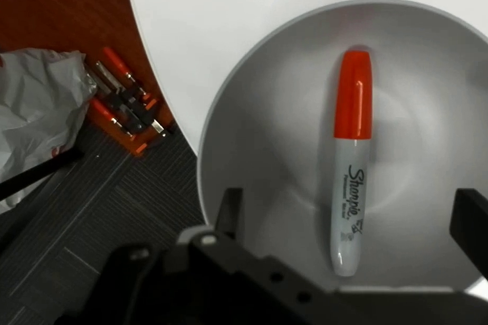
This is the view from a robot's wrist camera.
Work out how far the grey bowl is from the camera's viewpoint.
Answer:
9.1 inches.
Compute the real length of the marker.
Answer:
5.4 inches.
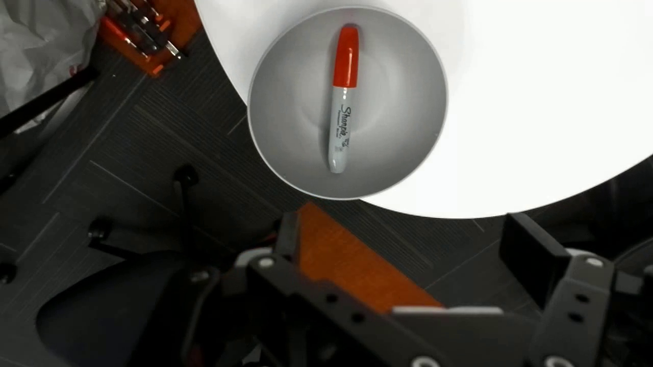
Work out how far the grey bowl is from the camera's viewpoint.
Answer:
14.2 inches.
